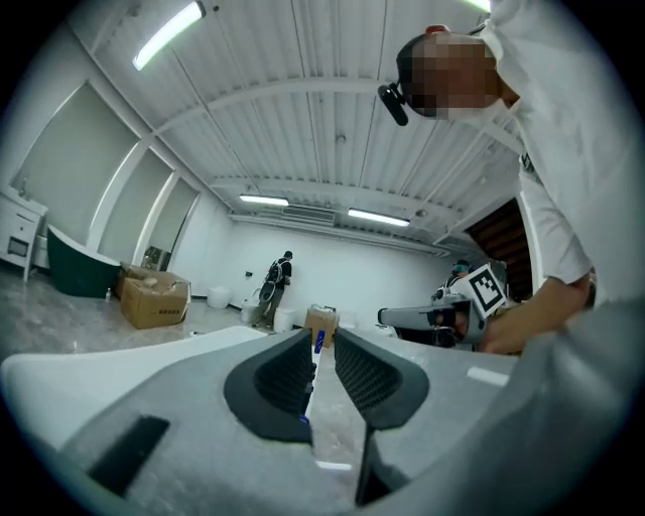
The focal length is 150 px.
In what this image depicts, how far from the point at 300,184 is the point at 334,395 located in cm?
319.8

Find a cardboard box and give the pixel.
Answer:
(151, 299)

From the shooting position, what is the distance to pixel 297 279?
3889 millimetres

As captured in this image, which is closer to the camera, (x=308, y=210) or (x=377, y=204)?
(x=377, y=204)

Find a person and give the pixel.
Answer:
[280, 278]

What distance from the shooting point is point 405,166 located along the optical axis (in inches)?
74.70

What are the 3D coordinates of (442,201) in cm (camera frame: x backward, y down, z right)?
(-228.5, -98.0, 219.1)

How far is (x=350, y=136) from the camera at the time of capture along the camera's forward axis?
1.684m

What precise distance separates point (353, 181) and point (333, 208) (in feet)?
3.296

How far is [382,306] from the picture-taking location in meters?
3.610

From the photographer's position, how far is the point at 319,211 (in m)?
3.406

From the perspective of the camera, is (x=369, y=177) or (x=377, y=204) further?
(x=377, y=204)

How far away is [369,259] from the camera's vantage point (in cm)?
392.7

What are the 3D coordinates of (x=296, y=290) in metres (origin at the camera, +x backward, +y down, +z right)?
(-3.815, 0.933, -0.677)

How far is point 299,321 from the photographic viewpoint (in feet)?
11.824

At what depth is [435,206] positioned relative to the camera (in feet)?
7.905

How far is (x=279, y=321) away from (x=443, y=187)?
12.828 feet

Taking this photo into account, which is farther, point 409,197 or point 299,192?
point 299,192

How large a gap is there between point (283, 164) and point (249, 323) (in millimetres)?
3320
